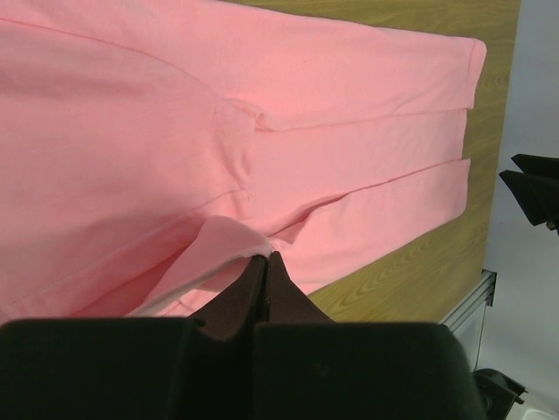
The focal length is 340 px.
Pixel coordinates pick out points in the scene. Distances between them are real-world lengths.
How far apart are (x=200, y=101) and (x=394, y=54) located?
0.764 ft

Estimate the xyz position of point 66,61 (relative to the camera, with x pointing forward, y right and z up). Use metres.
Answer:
(0.173, -0.110, 0.078)

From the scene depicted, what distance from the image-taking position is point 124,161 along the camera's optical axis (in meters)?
0.21

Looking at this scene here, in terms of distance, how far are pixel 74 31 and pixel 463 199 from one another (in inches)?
22.18

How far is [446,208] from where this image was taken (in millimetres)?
528

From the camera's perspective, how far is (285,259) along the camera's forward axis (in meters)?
0.32

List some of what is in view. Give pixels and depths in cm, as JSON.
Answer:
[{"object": "t-shirt", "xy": [132, 157], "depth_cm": 20.9}]

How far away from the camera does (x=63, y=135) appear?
0.18 metres

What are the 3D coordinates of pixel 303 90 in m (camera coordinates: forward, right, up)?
(0.286, 0.018, 0.104)

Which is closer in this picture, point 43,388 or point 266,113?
point 43,388

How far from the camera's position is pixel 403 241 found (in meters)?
0.47

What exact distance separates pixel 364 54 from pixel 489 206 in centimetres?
50.3

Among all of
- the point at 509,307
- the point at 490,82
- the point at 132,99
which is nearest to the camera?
the point at 132,99

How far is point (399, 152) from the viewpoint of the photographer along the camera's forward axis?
409mm

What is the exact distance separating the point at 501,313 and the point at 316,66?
0.78 meters

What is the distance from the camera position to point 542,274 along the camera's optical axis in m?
0.69

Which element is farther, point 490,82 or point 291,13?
point 490,82

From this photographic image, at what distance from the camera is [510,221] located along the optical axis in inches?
27.29
